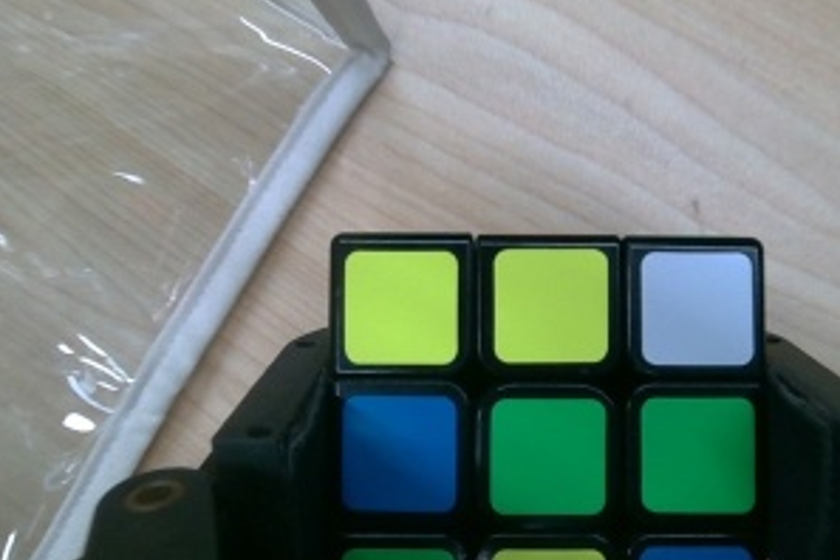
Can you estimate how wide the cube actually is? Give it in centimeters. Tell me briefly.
roughly 1.5 cm

